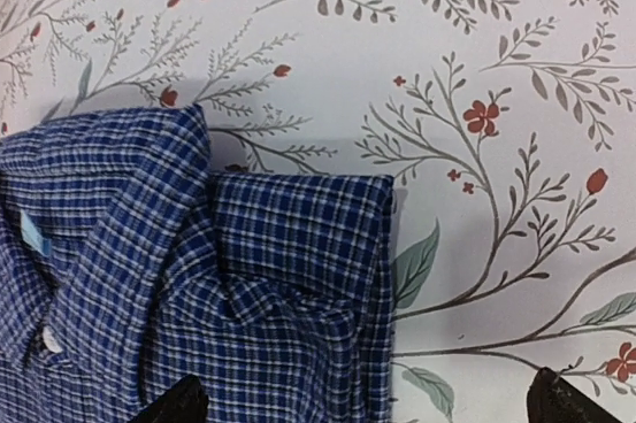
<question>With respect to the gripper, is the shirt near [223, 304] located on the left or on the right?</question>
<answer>That's left.</answer>
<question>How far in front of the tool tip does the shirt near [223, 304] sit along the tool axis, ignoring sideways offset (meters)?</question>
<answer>0.027 meters more.</answer>
